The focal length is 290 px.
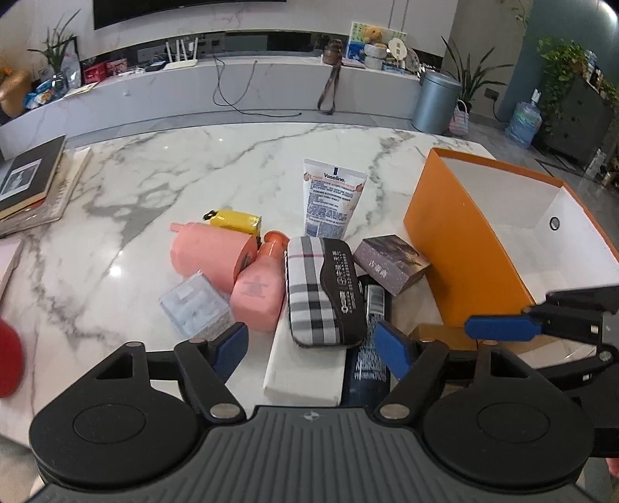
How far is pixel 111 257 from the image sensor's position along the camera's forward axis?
0.284 metres

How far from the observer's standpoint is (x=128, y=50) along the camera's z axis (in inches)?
47.34

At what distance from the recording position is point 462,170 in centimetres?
30.5

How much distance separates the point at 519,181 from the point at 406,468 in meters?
0.435

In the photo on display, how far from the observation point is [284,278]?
0.816ft

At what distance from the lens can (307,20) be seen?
4.328ft

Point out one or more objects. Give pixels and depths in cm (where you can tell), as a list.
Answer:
- flat white box (306, 372): 20.5 cm
- orange box (457, 247): 25.5 cm
- red cup (10, 362)
- white tube (331, 201): 26.4 cm

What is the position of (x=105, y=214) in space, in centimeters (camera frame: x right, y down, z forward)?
(-28.6, -6.0, 32.7)

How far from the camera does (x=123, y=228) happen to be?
0.314 metres

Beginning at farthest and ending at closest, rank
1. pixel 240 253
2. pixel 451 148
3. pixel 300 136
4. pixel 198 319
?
pixel 451 148 → pixel 300 136 → pixel 240 253 → pixel 198 319

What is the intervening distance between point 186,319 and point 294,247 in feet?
0.364

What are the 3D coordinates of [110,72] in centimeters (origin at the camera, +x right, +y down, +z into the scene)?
(-130.3, -120.9, 124.5)

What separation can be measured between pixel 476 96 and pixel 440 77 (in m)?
0.844

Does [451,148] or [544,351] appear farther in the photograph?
[451,148]

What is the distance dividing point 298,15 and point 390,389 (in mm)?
1901

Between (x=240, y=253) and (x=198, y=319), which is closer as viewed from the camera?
(x=198, y=319)

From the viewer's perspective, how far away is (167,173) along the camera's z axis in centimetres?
39.6

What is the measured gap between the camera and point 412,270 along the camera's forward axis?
25.1cm
